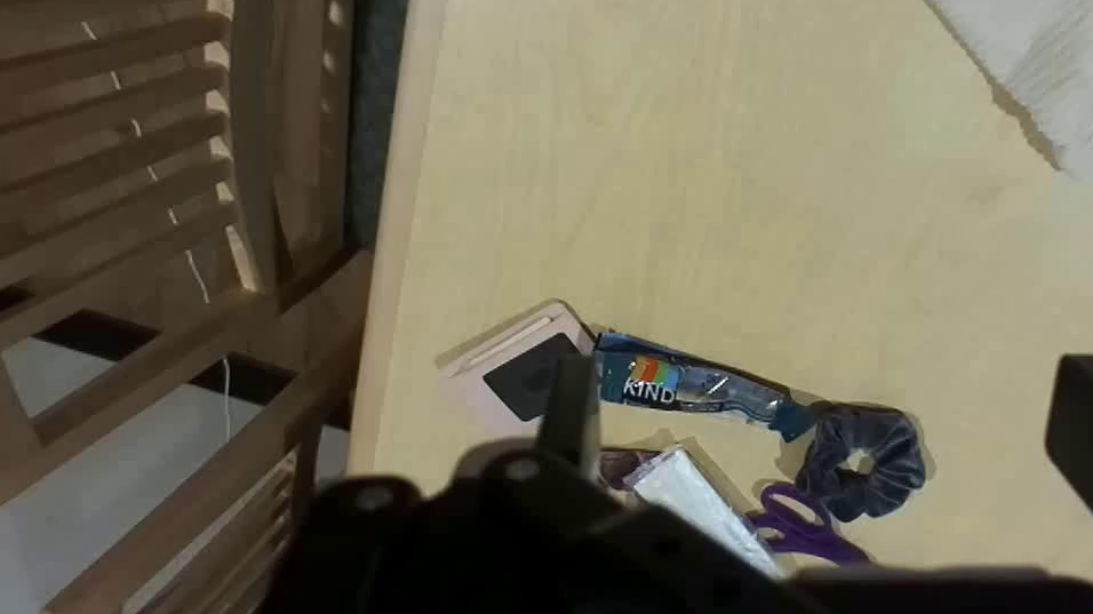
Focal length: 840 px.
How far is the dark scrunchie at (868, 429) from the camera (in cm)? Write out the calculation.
Physical size: about 8.6 cm
Opposite edges: (811, 444), (921, 485)
Size in the image = sqrt((921 - 811)^2 + (485 - 444)^2) = 117 px
Distance from the camera = focal length * physical size / size in the image = 840 * 8.6 / 117 = 61.7 cm
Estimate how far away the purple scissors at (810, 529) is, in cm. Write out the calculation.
Physical size: about 4.7 cm
Opposite edges: (787, 551), (828, 514)
Size in the image = sqrt((828 - 787)^2 + (551 - 514)^2) = 55 px
Distance from the camera = focal length * physical size / size in the image = 840 * 4.7 / 55 = 71.8 cm
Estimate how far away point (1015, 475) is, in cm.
62.4
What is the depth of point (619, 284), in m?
0.577
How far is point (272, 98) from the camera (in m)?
0.782
